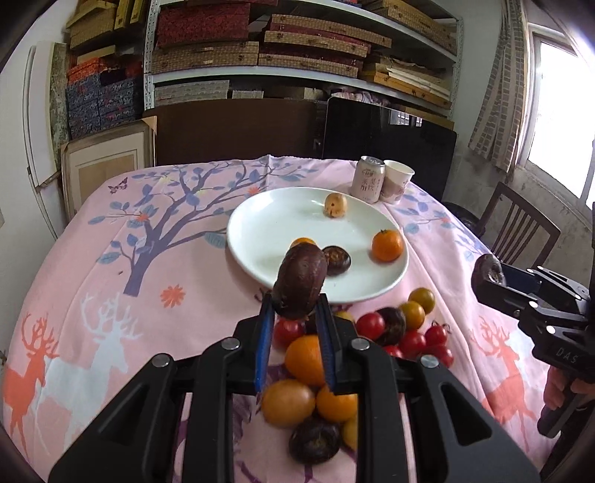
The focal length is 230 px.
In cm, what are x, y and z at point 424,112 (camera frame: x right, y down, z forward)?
(82.1, -83.3, 109.5)

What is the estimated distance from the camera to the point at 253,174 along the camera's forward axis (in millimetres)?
501

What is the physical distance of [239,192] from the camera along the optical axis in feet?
1.473

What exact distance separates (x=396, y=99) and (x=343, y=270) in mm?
1426

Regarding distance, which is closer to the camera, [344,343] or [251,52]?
[344,343]

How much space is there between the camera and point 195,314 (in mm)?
224

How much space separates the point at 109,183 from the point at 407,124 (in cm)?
141.3

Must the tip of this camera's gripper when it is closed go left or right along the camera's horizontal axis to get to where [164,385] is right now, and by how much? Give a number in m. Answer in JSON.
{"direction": "left", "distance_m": 0.041}

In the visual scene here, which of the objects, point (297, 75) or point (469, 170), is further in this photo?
point (469, 170)

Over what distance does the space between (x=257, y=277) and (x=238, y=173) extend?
349 millimetres

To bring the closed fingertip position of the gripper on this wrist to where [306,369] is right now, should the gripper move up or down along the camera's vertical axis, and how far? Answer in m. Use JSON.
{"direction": "down", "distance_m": 0.063}

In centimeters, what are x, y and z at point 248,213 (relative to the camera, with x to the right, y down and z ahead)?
(-6.9, -4.7, 34.2)

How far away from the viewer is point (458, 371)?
0.598ft

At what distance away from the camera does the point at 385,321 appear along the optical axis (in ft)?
0.687

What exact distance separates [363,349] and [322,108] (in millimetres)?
1239

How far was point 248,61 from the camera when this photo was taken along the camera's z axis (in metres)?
0.822

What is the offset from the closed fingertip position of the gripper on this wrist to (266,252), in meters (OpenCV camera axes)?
(-0.037, -0.025, 0.177)

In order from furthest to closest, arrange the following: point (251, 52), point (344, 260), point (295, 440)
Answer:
point (251, 52) > point (344, 260) > point (295, 440)

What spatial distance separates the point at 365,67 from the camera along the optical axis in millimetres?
1003

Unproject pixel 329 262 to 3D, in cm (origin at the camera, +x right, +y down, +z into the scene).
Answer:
(4.3, 2.1, 27.5)

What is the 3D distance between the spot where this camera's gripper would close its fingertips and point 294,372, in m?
0.075

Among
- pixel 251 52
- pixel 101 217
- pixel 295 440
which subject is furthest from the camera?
pixel 251 52

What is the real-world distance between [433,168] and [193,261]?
5.068 ft

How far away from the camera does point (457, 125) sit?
1.167 m

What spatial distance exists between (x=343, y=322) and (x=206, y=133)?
1.158m

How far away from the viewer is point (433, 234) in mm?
392

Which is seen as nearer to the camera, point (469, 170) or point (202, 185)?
point (202, 185)
